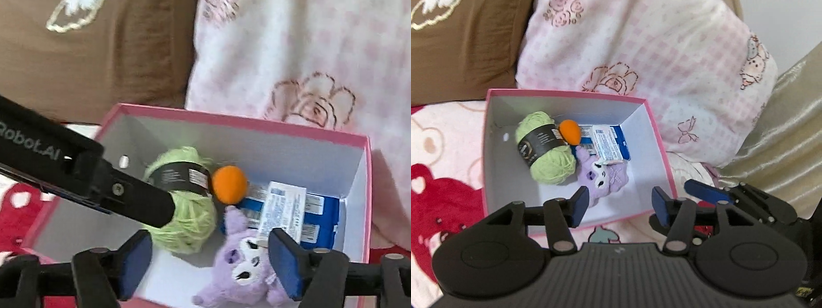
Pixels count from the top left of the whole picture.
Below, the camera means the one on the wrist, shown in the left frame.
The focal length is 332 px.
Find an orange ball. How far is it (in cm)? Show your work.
Pixel: (230, 182)
Edges: (213, 189), (247, 181)
Span in the image = sqrt((247 - 213)^2 + (189 - 181)^2) = 35 px
Physical span: about 3.8 cm
Distance = focal length * physical span / span in the image = 332 * 3.8 / 35 = 36.0 cm
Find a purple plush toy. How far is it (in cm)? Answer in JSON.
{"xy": [241, 275], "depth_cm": 29.7}
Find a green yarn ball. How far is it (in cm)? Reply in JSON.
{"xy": [188, 210], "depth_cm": 31.6}
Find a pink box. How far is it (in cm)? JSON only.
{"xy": [367, 192], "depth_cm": 26.6}
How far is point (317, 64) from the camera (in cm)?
32.5
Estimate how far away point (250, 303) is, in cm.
29.6
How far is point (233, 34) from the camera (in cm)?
36.0
